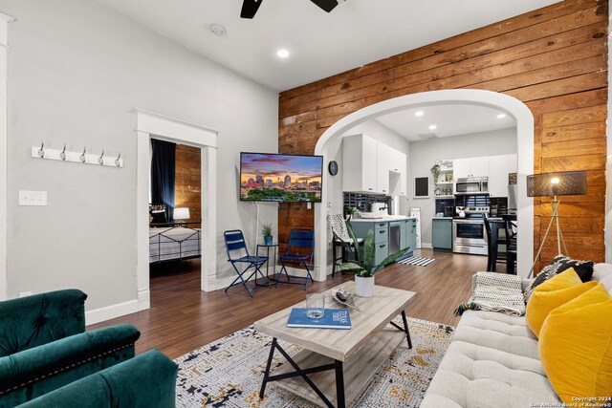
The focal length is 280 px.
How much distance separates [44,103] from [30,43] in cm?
52

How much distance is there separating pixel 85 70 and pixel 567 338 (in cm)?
411

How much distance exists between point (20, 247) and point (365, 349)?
3.02 metres

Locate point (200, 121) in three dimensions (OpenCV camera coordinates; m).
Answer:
(-1.45, -1.13, 3.88)

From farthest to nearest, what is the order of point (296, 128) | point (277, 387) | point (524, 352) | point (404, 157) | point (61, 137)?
1. point (404, 157)
2. point (296, 128)
3. point (61, 137)
4. point (277, 387)
5. point (524, 352)

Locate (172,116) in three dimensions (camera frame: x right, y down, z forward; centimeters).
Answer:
(-168, -111, 356)

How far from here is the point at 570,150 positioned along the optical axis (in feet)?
8.96

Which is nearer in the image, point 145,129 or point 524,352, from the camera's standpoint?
point 524,352

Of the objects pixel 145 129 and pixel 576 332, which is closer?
pixel 576 332

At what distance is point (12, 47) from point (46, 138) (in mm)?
768

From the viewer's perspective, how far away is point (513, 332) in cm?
171

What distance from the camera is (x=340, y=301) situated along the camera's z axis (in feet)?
6.88

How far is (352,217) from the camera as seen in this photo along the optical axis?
230 inches

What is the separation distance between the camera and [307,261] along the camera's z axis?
478 centimetres

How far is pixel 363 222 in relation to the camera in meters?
5.39

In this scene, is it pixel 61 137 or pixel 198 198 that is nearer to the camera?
pixel 61 137

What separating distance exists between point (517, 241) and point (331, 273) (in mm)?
2865

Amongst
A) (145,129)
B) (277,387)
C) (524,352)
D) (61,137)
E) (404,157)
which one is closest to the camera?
(524,352)

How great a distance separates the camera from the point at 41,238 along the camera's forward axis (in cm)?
256

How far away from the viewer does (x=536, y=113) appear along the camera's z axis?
2898 millimetres

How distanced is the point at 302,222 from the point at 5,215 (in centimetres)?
345

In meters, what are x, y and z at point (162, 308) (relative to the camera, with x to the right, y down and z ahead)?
(-1.69, 1.22, 3.32)

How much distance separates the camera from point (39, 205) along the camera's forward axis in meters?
2.55
